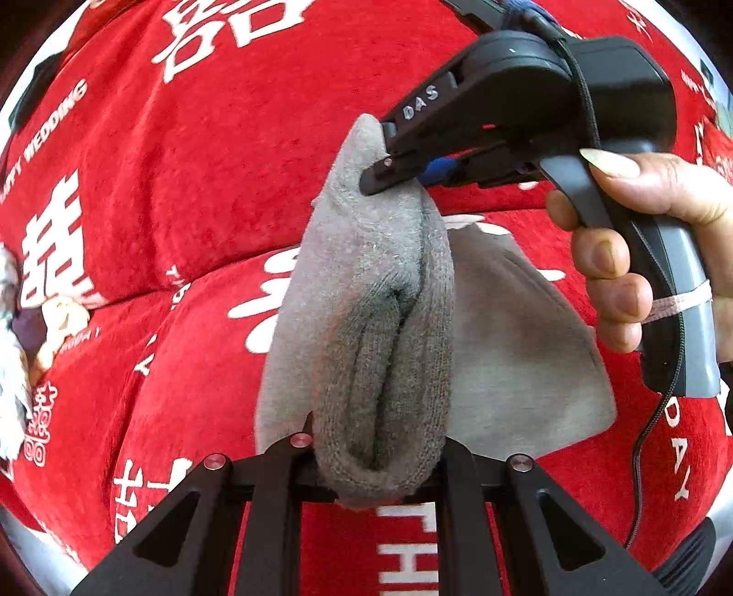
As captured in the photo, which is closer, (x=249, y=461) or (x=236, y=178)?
(x=249, y=461)

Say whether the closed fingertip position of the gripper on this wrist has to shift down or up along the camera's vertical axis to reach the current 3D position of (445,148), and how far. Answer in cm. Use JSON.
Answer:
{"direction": "up", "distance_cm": 11.0}

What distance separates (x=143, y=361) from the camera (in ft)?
0.967

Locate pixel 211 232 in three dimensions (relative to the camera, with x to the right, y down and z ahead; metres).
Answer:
(-0.214, -0.110, 0.333)

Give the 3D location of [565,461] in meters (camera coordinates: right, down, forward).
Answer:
(0.141, 0.106, 0.146)

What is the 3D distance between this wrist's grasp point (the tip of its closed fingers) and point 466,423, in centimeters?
9.1

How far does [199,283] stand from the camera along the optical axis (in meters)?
0.379

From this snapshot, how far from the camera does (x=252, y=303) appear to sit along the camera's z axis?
315 millimetres

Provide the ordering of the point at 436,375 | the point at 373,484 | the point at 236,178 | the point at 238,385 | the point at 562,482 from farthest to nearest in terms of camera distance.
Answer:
1. the point at 236,178
2. the point at 238,385
3. the point at 562,482
4. the point at 436,375
5. the point at 373,484

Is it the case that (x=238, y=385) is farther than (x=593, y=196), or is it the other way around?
(x=238, y=385)

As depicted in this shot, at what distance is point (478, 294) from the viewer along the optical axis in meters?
0.245

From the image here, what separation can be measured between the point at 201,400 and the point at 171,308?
0.239 metres

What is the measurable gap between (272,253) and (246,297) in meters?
0.091

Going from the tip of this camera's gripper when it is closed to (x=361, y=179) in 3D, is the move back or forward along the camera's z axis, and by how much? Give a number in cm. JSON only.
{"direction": "forward", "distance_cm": 3.0}

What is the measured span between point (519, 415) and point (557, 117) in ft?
0.602

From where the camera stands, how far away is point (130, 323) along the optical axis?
0.355 metres

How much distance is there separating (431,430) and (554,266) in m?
0.299

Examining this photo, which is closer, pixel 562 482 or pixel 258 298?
pixel 562 482

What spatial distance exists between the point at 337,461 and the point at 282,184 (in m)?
0.316

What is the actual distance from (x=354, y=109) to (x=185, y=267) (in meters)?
0.332

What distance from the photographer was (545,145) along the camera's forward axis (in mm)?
80

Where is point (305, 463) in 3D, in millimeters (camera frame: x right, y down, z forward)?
(-19, 45, 75)

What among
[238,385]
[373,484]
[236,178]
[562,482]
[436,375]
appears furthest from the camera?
[236,178]

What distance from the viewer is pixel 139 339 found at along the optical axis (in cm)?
33.4

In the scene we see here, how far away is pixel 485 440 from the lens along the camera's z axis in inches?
6.64

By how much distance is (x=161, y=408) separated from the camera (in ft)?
0.758

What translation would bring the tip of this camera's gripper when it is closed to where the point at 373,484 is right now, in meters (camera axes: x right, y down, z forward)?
(0.001, 0.012, -0.063)
